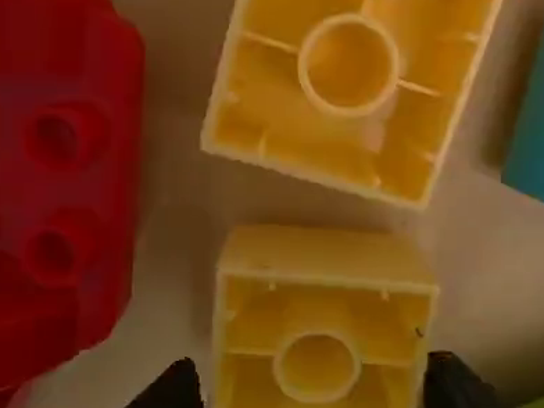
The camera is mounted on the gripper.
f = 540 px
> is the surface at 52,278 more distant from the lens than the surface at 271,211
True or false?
False
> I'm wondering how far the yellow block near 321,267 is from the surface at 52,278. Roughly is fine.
Approximately 4 centimetres
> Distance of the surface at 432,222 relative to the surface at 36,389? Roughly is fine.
Approximately 9 centimetres
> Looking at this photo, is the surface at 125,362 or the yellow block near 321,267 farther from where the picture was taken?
The surface at 125,362
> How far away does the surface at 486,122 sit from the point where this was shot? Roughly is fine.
Approximately 9 centimetres
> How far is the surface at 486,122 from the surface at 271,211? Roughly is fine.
Approximately 4 centimetres
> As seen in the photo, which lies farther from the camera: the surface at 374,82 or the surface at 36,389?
The surface at 36,389
